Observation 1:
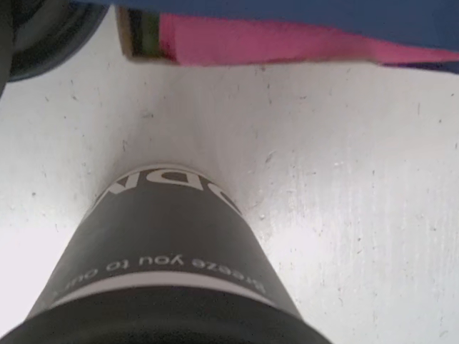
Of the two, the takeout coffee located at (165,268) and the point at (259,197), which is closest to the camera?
the takeout coffee located at (165,268)
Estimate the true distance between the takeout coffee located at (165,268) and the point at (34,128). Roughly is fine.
0.11 m
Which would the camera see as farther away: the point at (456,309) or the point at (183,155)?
the point at (456,309)
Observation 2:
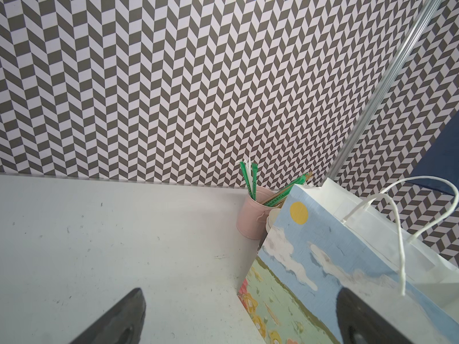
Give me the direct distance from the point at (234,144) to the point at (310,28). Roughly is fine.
0.39 m
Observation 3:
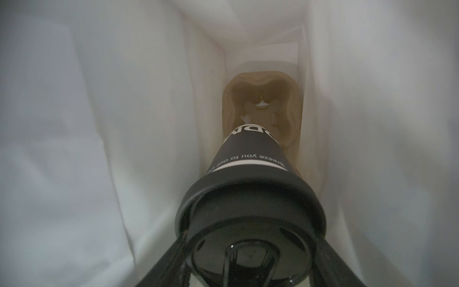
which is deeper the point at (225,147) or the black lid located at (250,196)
the point at (225,147)
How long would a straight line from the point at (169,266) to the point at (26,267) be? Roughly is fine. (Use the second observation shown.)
0.24 m
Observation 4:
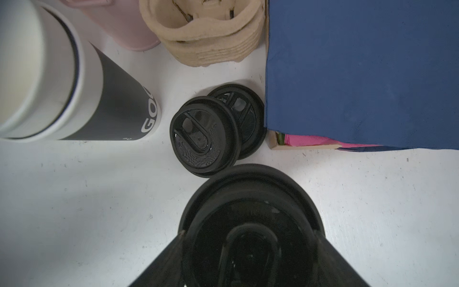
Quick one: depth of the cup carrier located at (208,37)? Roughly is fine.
0.14 m
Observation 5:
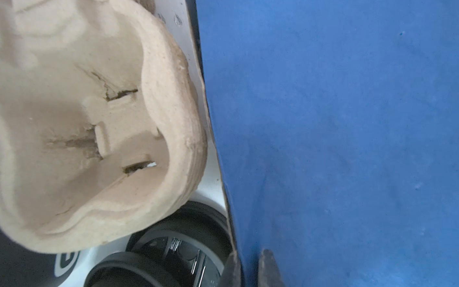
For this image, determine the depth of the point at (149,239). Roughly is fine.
0.15 m
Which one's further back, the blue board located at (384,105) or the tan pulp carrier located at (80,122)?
the tan pulp carrier
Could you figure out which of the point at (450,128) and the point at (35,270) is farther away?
the point at (35,270)
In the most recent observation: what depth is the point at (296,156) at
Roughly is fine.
0.11 m
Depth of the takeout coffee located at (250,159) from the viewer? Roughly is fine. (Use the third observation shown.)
0.09 m
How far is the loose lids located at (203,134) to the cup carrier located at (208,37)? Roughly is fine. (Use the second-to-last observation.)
0.09 m
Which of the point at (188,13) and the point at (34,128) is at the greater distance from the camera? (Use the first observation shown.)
the point at (34,128)
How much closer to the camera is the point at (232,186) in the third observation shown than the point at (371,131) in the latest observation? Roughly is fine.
0.02 m
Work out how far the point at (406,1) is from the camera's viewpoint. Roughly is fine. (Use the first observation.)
0.13 m
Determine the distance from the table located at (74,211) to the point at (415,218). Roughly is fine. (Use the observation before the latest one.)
0.43 m
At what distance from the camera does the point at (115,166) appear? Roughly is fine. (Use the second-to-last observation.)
0.21 m
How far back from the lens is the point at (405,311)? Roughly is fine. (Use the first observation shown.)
0.22 m
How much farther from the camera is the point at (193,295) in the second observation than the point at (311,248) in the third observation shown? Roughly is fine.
0.29 m
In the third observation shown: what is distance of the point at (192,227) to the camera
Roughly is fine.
0.08 m
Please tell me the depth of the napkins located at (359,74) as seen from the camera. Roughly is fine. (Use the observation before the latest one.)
0.15 m
